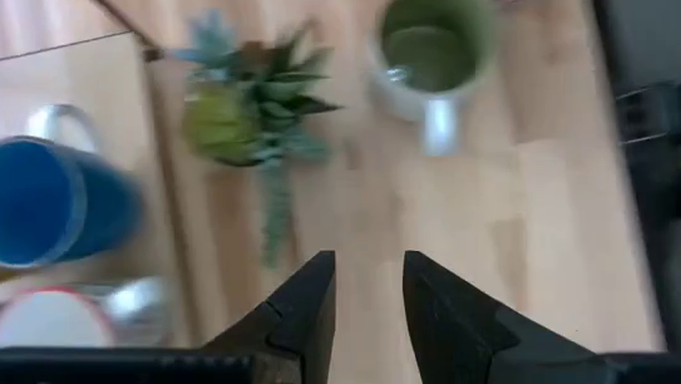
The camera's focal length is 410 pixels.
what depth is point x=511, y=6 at 39.7 cm.
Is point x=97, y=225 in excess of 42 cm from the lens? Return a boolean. False
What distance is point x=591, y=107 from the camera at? 38.7 cm.
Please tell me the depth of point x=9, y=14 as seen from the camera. 42.0 cm.
